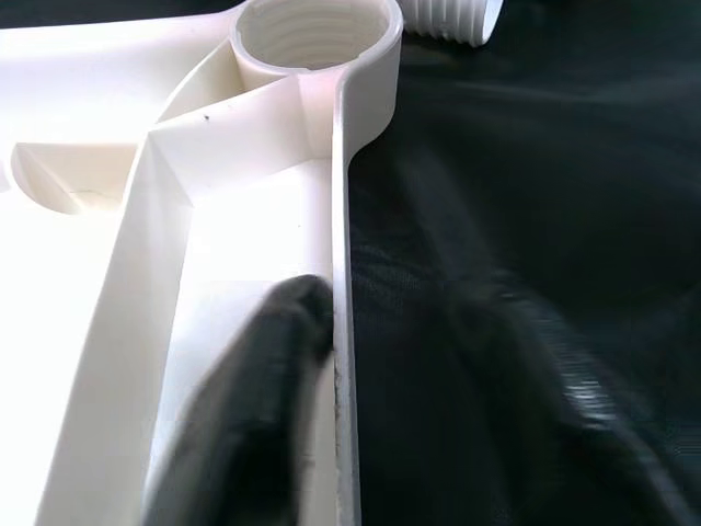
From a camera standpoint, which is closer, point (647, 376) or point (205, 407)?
point (205, 407)

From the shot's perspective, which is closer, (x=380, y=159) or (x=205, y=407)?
(x=205, y=407)

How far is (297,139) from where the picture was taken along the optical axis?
14.2 cm

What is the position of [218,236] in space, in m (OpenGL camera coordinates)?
(-0.043, 0.008, -0.142)

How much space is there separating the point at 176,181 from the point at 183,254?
24mm

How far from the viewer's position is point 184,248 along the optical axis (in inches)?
5.47

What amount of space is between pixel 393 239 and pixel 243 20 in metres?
0.088

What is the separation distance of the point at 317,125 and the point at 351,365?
3.27 inches

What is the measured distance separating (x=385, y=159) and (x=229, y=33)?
0.211ft

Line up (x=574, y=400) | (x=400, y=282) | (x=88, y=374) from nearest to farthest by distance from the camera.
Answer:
(x=574, y=400)
(x=88, y=374)
(x=400, y=282)

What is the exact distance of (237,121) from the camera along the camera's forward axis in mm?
132

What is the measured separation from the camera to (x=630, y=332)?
113 mm

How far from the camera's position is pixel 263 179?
15.0 cm

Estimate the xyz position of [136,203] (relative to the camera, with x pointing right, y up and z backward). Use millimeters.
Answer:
(-59, 16, -121)

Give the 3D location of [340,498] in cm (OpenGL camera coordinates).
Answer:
(-0.2, -3.6, -6.8)

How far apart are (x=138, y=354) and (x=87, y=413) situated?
2.2 centimetres

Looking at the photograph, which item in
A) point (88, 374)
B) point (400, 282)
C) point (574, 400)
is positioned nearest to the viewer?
point (574, 400)

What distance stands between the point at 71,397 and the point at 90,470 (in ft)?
0.048

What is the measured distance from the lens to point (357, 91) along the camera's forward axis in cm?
12.7

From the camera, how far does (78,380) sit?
9.0 centimetres

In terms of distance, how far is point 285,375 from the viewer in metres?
0.062

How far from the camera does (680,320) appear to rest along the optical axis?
0.114 m

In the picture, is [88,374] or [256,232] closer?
[88,374]
